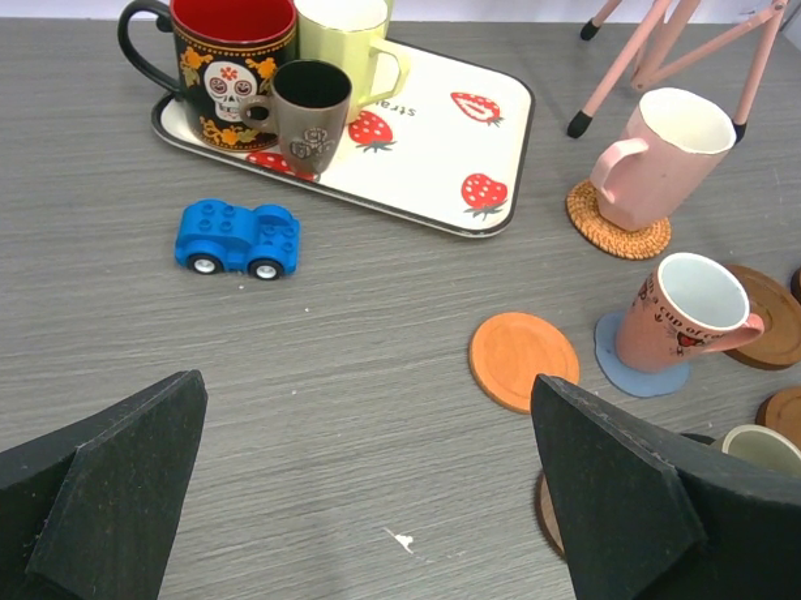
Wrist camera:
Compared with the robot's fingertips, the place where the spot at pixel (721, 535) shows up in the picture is lower.
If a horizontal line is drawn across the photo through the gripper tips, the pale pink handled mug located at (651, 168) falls above it.
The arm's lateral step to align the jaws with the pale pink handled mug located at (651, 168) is 24 cm right.
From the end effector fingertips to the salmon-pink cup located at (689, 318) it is 32 cm.
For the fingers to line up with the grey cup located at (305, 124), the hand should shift 5 cm left.
